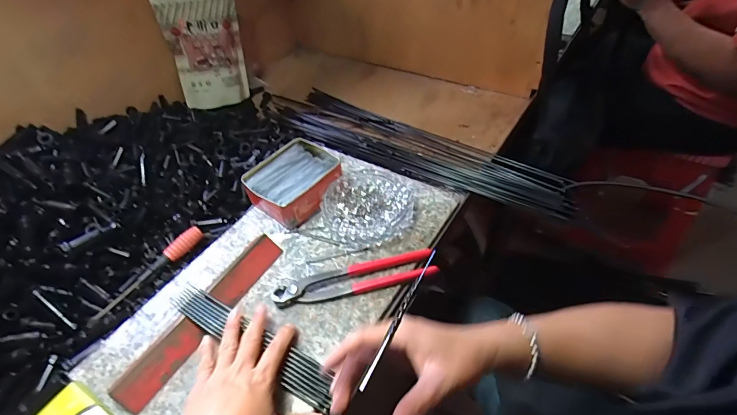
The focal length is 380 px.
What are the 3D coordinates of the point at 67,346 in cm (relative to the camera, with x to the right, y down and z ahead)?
(-35.7, 16.5, 45.6)

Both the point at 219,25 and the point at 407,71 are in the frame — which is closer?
the point at 219,25

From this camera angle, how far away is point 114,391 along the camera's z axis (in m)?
0.39

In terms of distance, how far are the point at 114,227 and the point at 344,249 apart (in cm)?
31.7

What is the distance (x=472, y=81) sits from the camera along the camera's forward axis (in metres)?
0.82

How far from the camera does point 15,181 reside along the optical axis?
53.5 centimetres

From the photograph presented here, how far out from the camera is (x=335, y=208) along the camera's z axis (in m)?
0.54

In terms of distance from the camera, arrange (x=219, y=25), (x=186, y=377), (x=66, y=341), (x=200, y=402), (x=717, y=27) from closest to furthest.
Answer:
(x=200, y=402), (x=186, y=377), (x=66, y=341), (x=219, y=25), (x=717, y=27)

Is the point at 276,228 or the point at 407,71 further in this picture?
the point at 407,71

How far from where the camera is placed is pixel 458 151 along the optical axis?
0.65 meters

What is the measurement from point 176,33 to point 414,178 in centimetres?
52.0

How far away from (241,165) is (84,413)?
35.6 cm

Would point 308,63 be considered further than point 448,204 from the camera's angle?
Yes

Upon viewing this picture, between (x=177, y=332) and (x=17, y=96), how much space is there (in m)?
0.47

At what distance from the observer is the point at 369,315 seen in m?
0.45

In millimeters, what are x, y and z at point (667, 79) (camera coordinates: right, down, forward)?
(777, -333, 999)

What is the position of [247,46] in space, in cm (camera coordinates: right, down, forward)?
(-32.0, -42.6, 101.8)

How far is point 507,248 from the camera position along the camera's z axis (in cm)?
130.6

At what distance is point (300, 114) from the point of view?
0.76 metres

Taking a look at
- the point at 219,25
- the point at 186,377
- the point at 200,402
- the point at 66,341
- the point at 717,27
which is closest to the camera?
the point at 200,402

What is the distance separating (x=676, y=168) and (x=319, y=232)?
1.11 meters

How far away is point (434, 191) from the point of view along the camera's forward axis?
57.1 centimetres

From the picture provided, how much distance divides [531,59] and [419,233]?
1.453 feet
